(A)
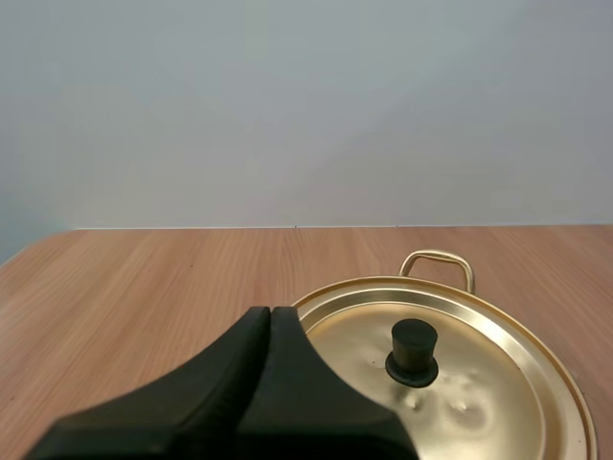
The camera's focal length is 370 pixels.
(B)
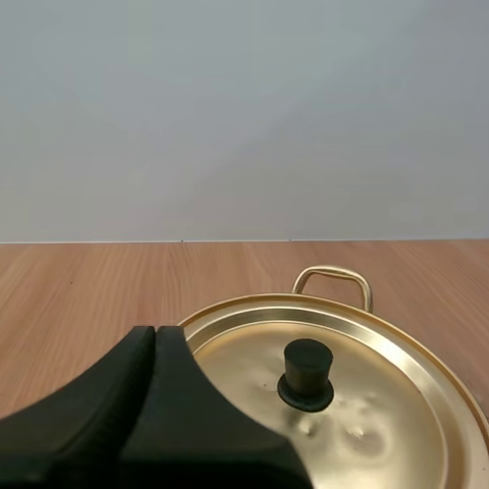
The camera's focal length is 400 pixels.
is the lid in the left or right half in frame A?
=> right
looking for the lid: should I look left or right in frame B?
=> right
